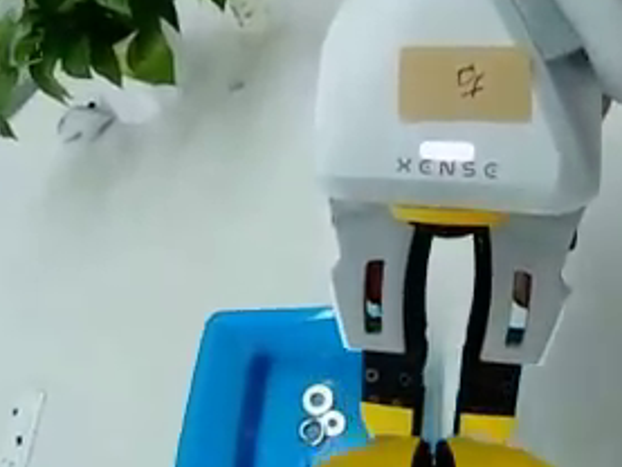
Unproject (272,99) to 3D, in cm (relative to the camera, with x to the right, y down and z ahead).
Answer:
(-5.0, -15.7, 55.2)

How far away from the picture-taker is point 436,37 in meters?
0.09

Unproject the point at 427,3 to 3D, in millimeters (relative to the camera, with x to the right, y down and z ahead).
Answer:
(22, -48, 89)

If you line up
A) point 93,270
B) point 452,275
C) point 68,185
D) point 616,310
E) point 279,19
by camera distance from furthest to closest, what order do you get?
point 279,19 > point 68,185 > point 93,270 > point 452,275 > point 616,310

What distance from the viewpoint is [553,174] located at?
82mm

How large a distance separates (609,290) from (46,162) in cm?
78.4

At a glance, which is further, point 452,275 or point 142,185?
point 142,185

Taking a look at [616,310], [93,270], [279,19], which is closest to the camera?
[616,310]

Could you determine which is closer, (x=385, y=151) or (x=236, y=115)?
(x=385, y=151)

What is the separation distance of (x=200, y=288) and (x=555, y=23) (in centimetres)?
35.7

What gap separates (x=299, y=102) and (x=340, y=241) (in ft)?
1.28

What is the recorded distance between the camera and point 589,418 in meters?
0.23

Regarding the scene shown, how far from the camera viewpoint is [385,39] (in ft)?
0.30

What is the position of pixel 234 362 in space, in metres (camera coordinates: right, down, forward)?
(-0.054, 0.085, 0.310)

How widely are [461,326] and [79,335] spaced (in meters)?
0.35

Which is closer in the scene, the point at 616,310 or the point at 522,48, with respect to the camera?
the point at 522,48

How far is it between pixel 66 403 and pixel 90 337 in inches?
2.62

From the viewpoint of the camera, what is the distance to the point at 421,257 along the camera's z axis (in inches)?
6.42

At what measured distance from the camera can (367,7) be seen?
0.10 metres

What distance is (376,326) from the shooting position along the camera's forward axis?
0.553 ft

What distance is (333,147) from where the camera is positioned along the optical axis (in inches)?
3.79

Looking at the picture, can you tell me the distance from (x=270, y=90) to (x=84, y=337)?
35.3 centimetres

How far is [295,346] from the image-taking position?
308mm
